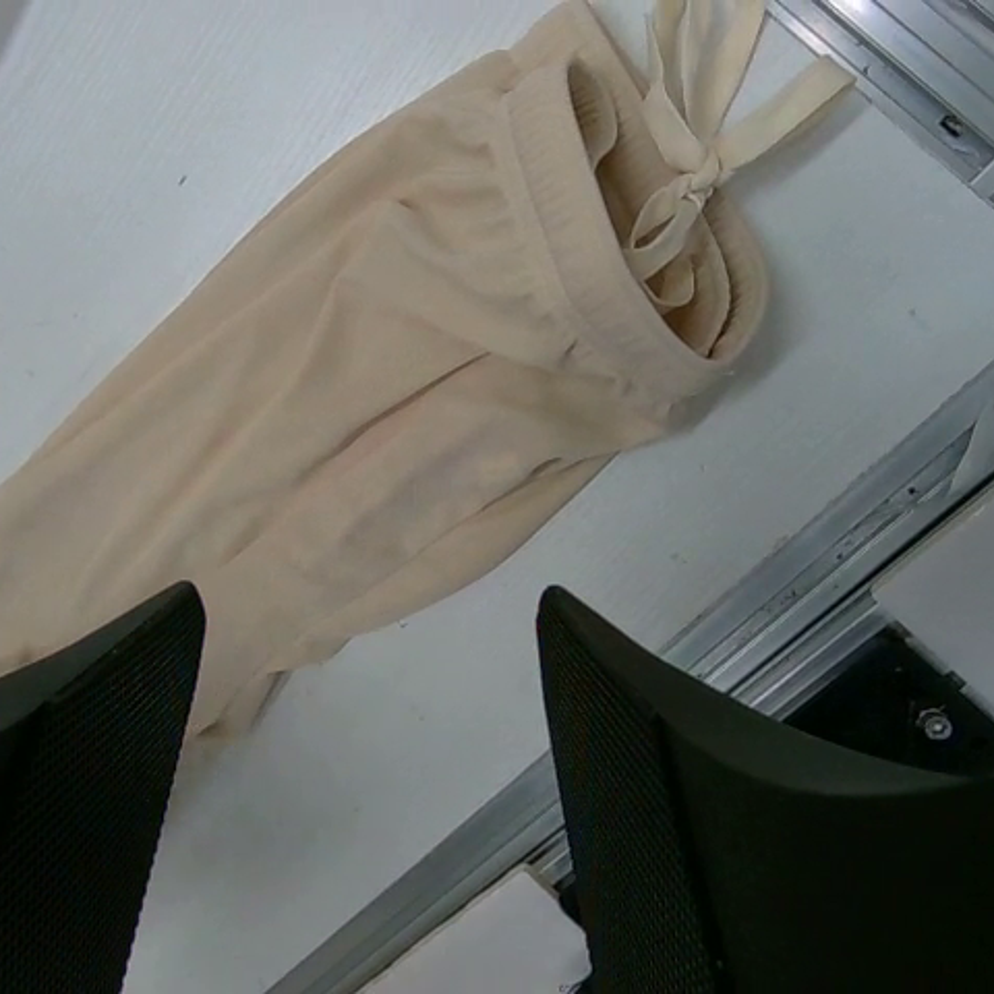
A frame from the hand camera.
Am I, at my fingertips, closer than 0.5 m to the pale drawstring?
Yep.

